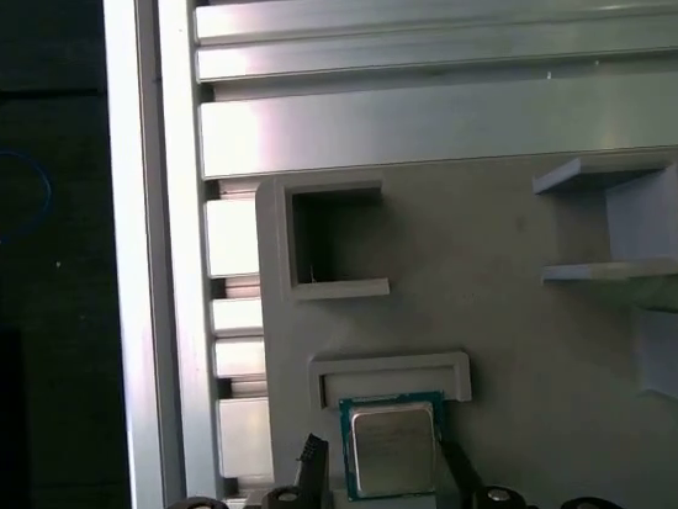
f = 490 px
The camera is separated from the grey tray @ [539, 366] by 18.3 centimeters.
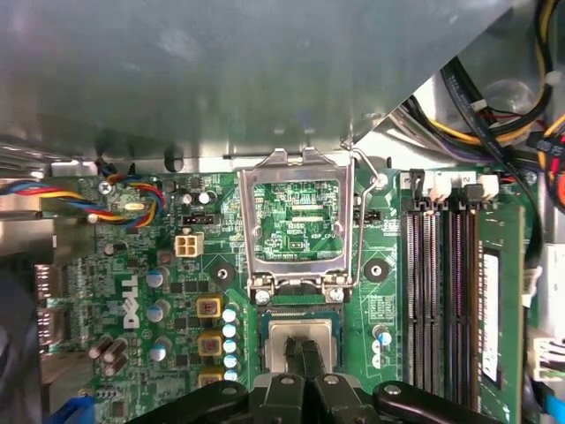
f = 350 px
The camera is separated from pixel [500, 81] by 17.9 centimeters.
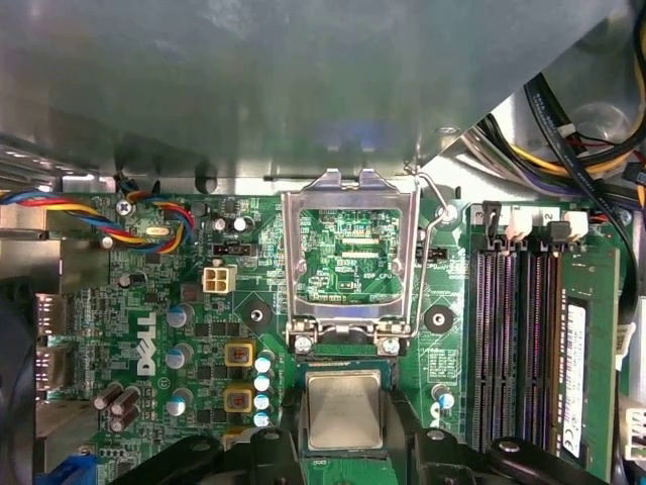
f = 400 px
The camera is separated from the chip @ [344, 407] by 15.9 centimeters.
